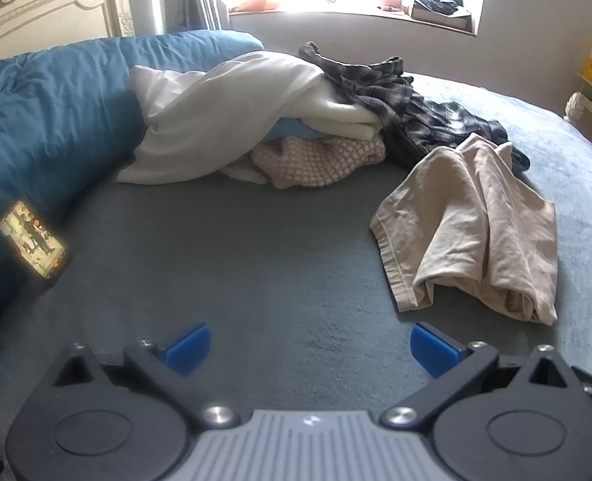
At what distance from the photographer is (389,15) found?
146.4 cm

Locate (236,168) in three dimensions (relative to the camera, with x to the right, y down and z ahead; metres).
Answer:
(-0.102, -0.123, 0.521)

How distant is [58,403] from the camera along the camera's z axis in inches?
2.11

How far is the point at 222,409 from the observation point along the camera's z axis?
6.4 cm

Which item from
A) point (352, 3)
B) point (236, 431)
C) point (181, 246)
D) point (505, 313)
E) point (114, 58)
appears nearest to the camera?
point (236, 431)

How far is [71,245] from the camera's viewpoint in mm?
447

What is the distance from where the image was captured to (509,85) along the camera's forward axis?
4.797 feet

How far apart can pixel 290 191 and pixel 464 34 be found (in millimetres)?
1734

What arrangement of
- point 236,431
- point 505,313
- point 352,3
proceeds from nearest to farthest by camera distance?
1. point 236,431
2. point 505,313
3. point 352,3

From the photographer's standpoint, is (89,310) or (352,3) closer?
(89,310)

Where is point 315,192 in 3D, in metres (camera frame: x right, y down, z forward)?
(0.030, -0.076, 0.493)

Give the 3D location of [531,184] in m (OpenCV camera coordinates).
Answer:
(0.481, -0.123, 0.510)

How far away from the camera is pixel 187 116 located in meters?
0.47

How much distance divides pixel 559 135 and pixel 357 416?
3.545 feet

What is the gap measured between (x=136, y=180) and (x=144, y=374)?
53.4 cm

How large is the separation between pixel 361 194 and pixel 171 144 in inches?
13.02

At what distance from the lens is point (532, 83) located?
1377 millimetres

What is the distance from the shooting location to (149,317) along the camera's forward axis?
36.1 centimetres

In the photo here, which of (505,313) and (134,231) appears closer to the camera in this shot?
(505,313)

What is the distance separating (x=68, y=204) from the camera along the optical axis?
50.8cm

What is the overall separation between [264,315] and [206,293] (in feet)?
0.27

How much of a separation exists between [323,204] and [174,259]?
0.23 meters
